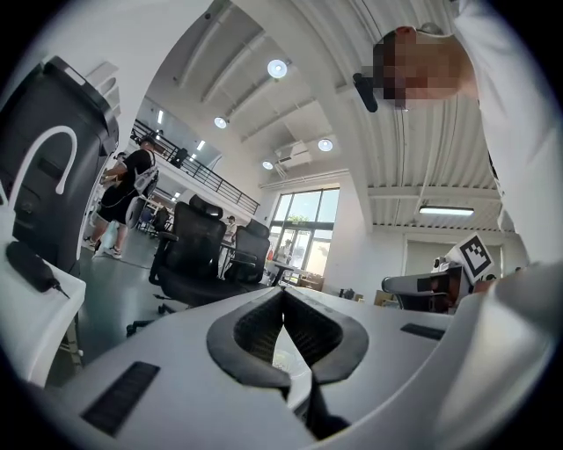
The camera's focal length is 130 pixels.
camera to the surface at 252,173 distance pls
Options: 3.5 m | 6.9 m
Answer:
6.9 m
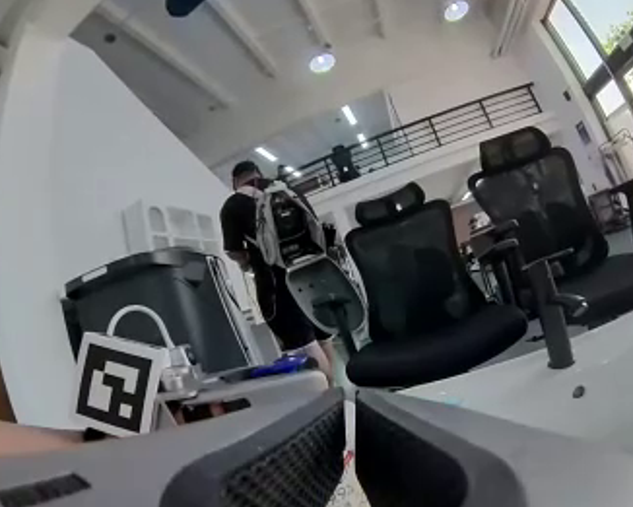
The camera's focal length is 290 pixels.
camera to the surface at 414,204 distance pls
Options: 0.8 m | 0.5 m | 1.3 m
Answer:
1.3 m
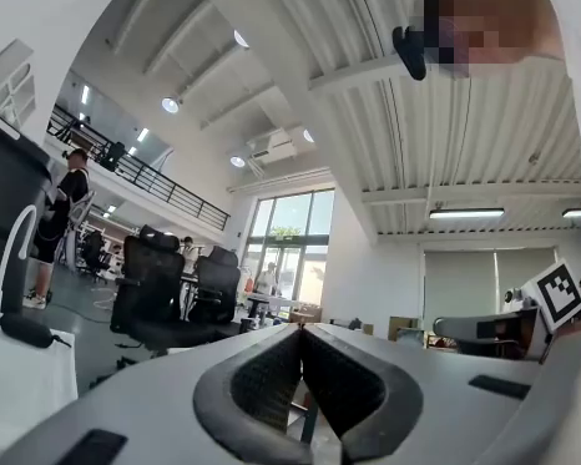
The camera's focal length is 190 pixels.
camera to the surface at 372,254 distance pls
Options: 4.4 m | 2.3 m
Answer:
4.4 m
